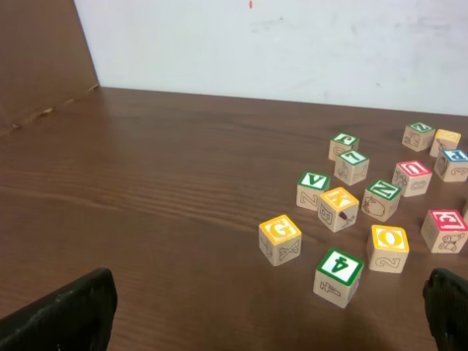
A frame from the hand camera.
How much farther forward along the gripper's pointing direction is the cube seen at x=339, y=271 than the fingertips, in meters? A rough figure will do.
0.13 m
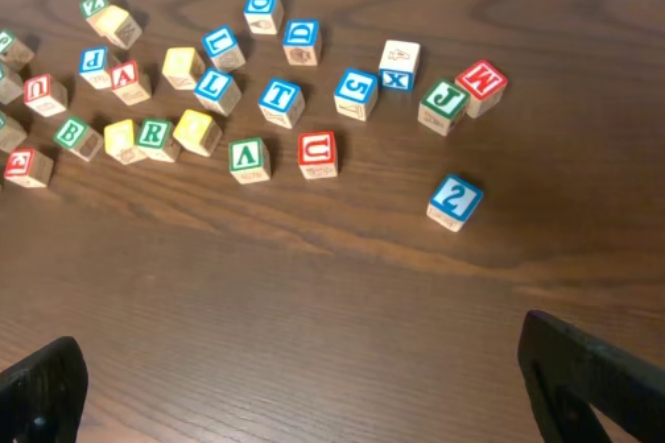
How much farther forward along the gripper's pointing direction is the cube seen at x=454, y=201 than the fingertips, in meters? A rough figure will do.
0.23 m
